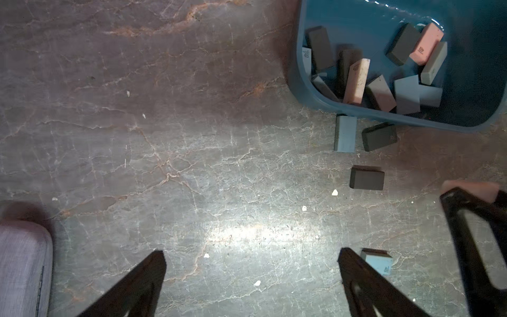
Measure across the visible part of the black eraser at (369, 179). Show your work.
Real size: about 4.8 cm
Opposite edges: (350, 177), (383, 181)
Size in pixels = sqrt((383 - 350)^2 + (181 - 177)^2) = 33 px
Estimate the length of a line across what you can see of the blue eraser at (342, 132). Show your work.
Real size: about 2.8 cm
Opposite edges: (335, 132), (355, 134)
Size in pixels = sqrt((355 - 335)^2 + (134 - 132)^2) = 20 px
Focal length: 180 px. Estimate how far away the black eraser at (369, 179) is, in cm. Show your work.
Depth = focal length * real size / size in pixels = 180 * 4.8 / 33 = 26.2 cm
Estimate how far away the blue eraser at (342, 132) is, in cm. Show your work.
Depth = focal length * real size / size in pixels = 180 * 2.8 / 20 = 25.2 cm
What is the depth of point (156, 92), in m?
0.213
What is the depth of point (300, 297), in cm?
25.4
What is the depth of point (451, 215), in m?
0.137
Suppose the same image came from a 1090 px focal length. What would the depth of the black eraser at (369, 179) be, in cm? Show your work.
Depth = focal length * real size / size in pixels = 1090 * 4.8 / 33 = 158.5 cm
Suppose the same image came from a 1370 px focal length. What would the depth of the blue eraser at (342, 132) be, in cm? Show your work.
Depth = focal length * real size / size in pixels = 1370 * 2.8 / 20 = 191.8 cm
